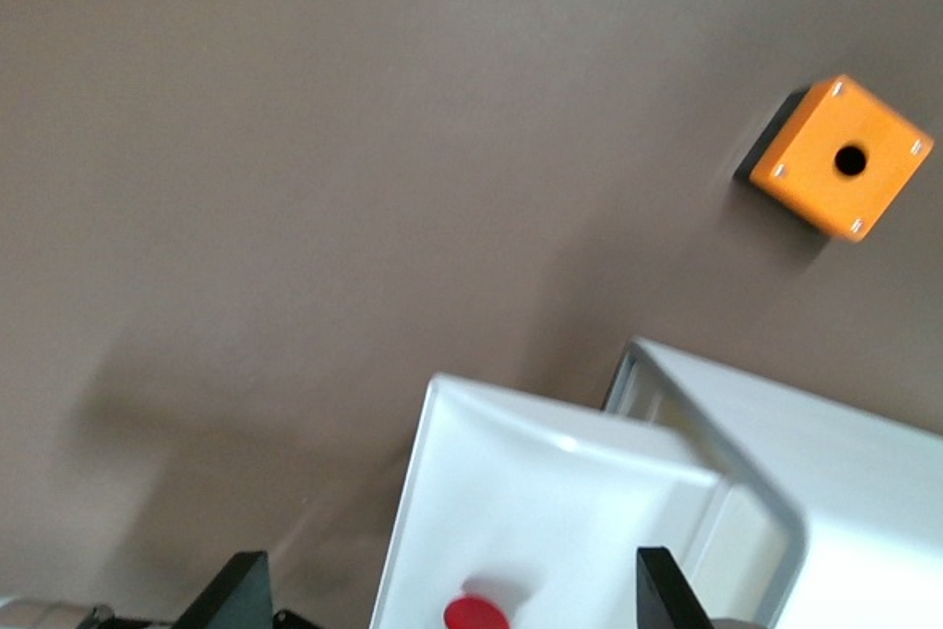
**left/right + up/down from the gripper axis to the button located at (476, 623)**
Move the gripper 3 mm to the right and 120 mm down.

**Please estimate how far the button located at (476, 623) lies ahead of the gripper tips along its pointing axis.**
Close to 165 mm.

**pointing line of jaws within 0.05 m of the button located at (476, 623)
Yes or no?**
no

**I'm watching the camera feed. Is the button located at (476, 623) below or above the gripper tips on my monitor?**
In the image, the button located at (476, 623) is below the gripper tips.

